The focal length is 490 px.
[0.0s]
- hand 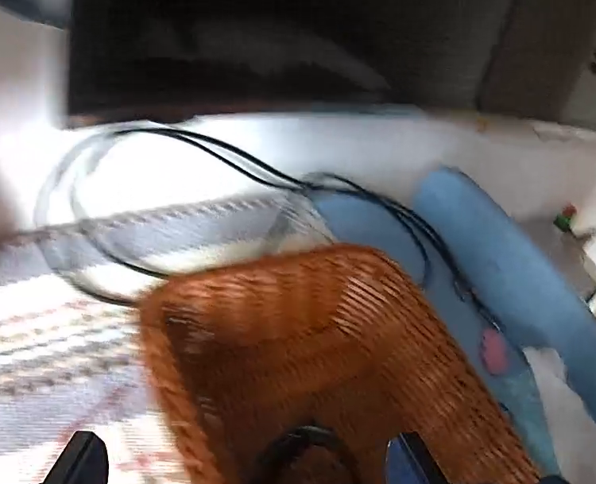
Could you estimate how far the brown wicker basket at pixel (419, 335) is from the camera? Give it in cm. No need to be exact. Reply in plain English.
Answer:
The depth of the brown wicker basket at pixel (419, 335) is 32 centimetres.
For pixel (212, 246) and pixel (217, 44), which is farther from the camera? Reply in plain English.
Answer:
Between pixel (212, 246) and pixel (217, 44), the greater distance from the camera belongs to pixel (212, 246).
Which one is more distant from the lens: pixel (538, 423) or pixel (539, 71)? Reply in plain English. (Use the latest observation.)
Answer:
Out of pixel (538, 423) and pixel (539, 71), the one further from the camera is pixel (539, 71).
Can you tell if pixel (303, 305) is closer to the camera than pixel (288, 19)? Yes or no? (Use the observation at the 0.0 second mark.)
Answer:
no
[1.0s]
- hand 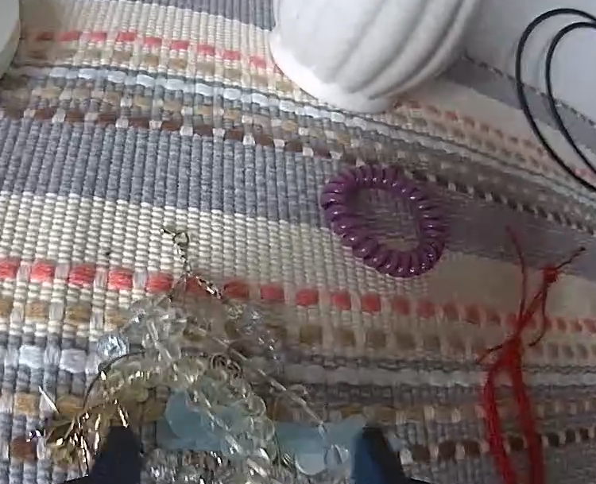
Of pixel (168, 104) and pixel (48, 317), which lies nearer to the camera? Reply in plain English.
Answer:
From the camera's viewpoint, the closer of pixel (168, 104) and pixel (48, 317) is pixel (48, 317).
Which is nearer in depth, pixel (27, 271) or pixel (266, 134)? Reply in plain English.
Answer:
Of pixel (27, 271) and pixel (266, 134), the lower depth value goes to pixel (27, 271).
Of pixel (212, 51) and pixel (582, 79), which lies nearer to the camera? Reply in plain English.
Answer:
Of pixel (582, 79) and pixel (212, 51), the one nearer the lens is pixel (212, 51).
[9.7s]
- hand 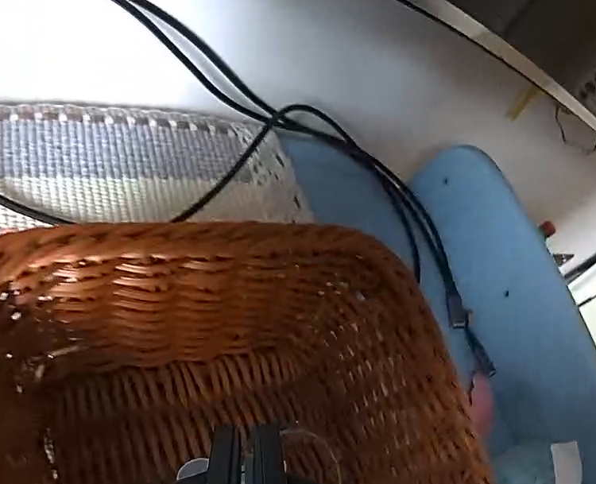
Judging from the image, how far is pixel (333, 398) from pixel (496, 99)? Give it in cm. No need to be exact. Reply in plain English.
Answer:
The vector from pixel (333, 398) to pixel (496, 99) has a length of 33 centimetres.
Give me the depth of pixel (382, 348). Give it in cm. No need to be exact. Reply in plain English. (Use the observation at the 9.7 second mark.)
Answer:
The depth at pixel (382, 348) is 21 centimetres.
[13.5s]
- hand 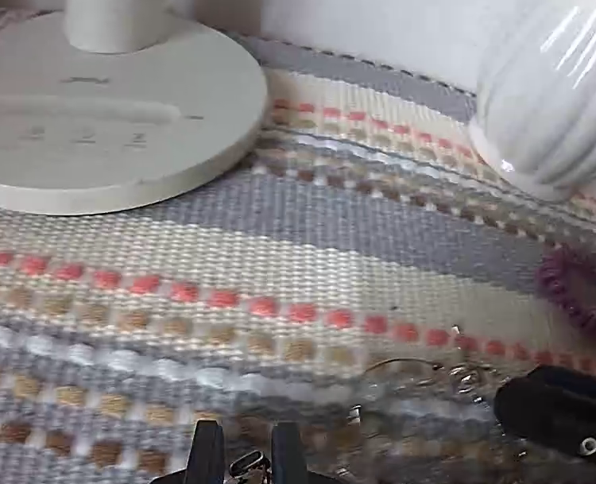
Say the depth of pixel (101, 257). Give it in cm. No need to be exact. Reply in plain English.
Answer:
Relative to the camera, pixel (101, 257) sits at a depth of 15 centimetres.
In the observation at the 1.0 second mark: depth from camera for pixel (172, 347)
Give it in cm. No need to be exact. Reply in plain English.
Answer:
Pixel (172, 347) is at a depth of 14 centimetres.
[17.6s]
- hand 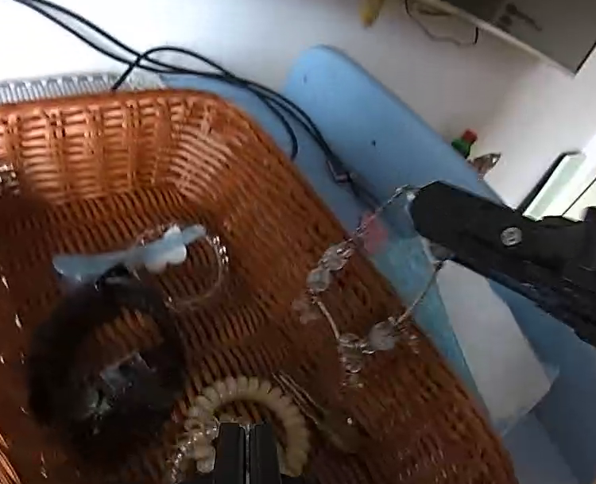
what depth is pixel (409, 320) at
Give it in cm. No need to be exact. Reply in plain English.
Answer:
In camera coordinates, pixel (409, 320) has a depth of 22 centimetres.
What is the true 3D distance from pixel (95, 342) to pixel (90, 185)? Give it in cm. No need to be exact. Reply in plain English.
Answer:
The distance from pixel (95, 342) to pixel (90, 185) is 10 centimetres.
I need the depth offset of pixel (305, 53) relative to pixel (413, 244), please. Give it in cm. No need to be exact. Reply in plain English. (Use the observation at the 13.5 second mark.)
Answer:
The depth gap between pixel (413, 244) and the farther pixel (305, 53) is 9 centimetres.
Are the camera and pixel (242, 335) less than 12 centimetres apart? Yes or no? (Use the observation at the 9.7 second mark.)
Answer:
no
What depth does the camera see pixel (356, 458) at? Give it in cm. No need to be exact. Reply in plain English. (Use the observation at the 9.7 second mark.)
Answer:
The depth of pixel (356, 458) is 20 centimetres.
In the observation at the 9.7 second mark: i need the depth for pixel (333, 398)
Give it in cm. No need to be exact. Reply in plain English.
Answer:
The camera sees pixel (333, 398) at a depth of 22 centimetres.
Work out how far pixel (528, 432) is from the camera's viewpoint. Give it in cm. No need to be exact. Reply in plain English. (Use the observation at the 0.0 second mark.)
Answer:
The distance between the lens and pixel (528, 432) is 30 centimetres.
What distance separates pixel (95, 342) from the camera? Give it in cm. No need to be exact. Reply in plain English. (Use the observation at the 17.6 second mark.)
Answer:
The depth of pixel (95, 342) is 20 centimetres.
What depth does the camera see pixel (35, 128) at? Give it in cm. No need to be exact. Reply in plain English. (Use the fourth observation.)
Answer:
Pixel (35, 128) is at a depth of 16 centimetres.
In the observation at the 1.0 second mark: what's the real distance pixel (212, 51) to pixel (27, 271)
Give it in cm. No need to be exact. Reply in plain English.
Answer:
A string stretched from pixel (212, 51) to pixel (27, 271) would measure 14 centimetres.
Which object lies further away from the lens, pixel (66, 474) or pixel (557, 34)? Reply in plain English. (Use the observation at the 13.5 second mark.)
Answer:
Depth comparison of pixel (66, 474) and pixel (557, 34): the farther is pixel (557, 34).
